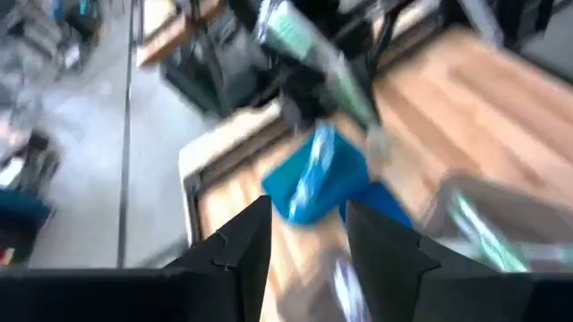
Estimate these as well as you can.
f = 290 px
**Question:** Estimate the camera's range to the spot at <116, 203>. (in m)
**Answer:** 2.42 metres, roughly.

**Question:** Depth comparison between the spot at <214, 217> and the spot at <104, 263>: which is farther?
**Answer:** The spot at <104, 263> lies farther out.

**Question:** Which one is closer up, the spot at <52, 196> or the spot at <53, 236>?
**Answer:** The spot at <53, 236>, I think.

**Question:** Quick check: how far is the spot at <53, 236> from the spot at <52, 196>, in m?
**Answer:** Close to 0.63 metres.

